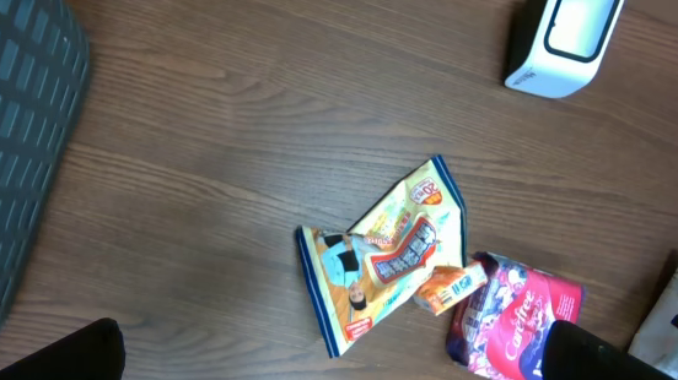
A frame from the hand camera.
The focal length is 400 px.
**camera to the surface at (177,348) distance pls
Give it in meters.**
0.418 m

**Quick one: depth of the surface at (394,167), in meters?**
0.481 m

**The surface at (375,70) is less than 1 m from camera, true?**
yes

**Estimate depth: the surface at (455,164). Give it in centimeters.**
49.6 cm

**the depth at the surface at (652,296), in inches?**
21.2 in

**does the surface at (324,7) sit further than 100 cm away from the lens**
no

